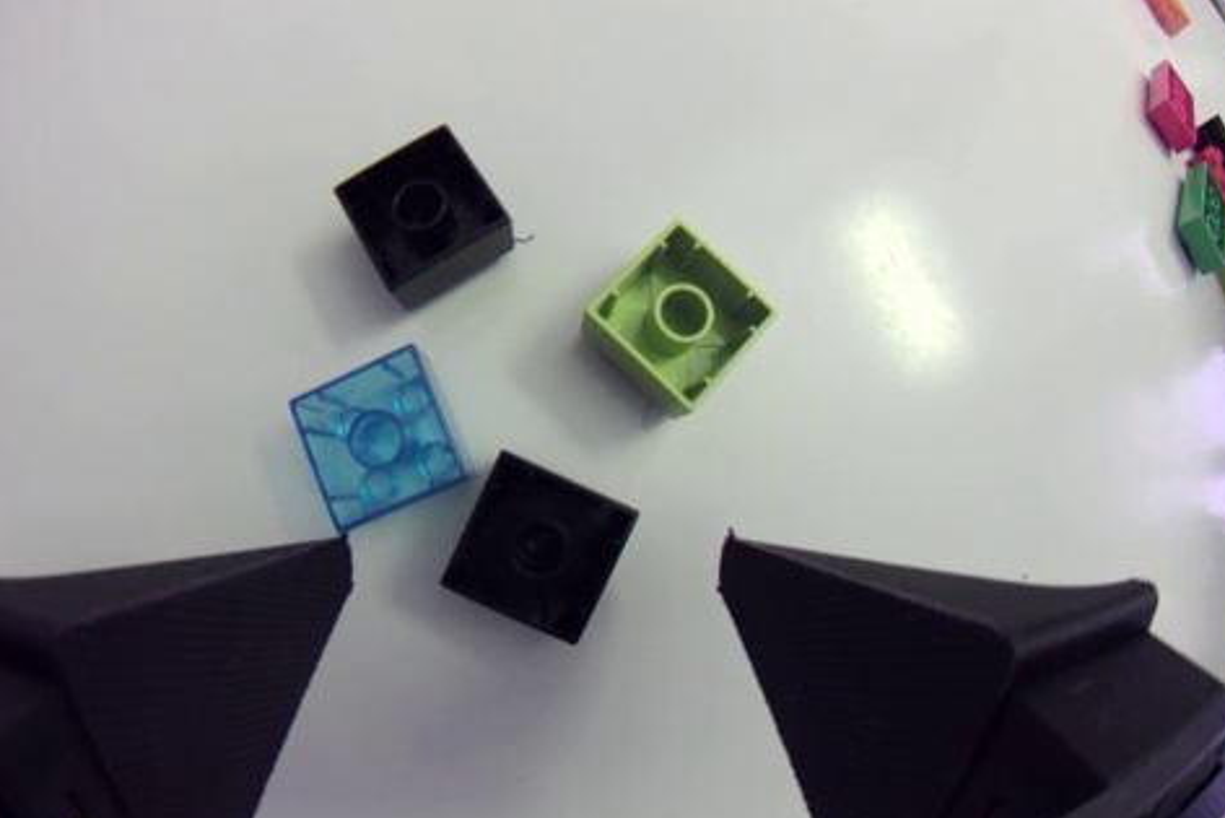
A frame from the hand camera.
Tell me the width of the small black square brick at (543, 538) in the real world.
1.2 inches

Tell me the width of the small light-blue plastic square brick at (388, 460) in the real world.
1.2 inches

Please report the distance between the lens and the small black square brick at (543, 538).
4.8 inches

Could you work out the distance between the small light-blue plastic square brick at (388, 460) and the small black square brick at (543, 538)?
1.4 inches

